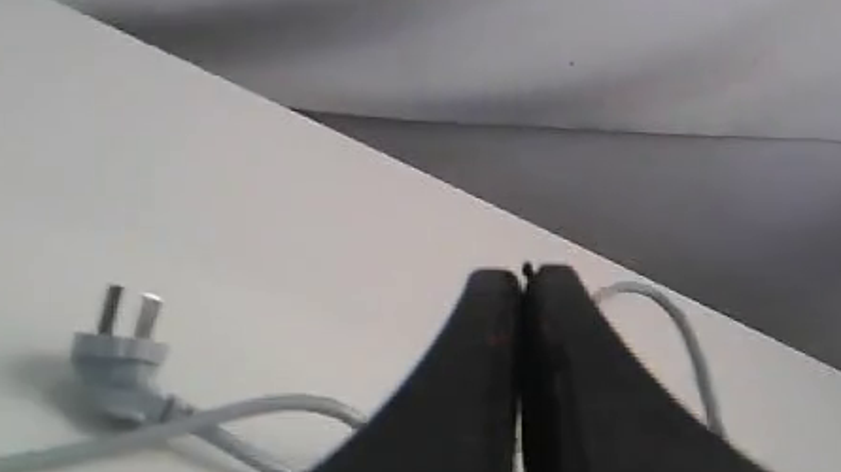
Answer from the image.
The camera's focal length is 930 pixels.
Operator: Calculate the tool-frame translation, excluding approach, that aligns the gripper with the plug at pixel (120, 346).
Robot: Move the gripper 15.6 cm left and 13.8 cm down.
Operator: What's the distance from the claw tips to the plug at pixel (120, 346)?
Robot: Something like 29.7 cm.
